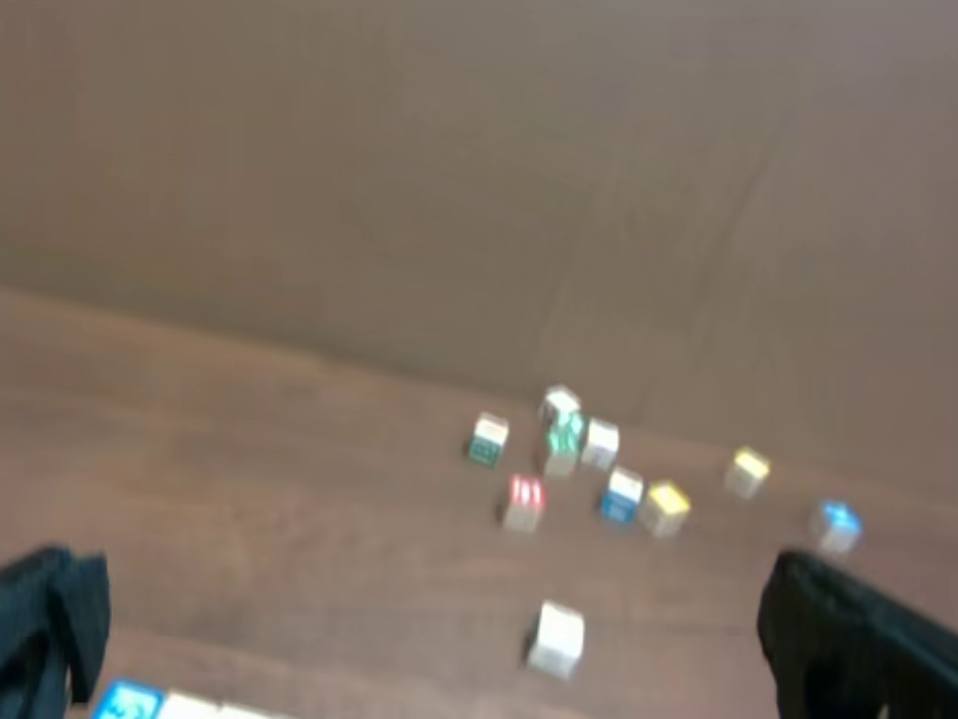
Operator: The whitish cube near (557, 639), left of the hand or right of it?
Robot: right
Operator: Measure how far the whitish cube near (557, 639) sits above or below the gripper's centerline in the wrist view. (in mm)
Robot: down 305 millimetres
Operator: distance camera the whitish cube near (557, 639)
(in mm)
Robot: 454 millimetres
